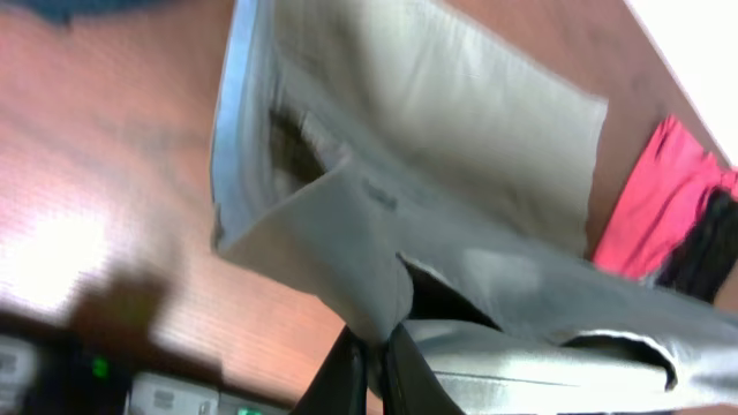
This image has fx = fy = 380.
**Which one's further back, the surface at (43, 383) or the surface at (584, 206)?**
The surface at (584, 206) is deeper.

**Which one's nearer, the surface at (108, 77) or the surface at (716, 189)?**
The surface at (108, 77), I think.

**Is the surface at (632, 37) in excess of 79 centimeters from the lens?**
No.

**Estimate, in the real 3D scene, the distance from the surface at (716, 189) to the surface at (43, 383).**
I'd say 107.0 centimeters.

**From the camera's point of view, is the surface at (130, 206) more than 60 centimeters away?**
No.

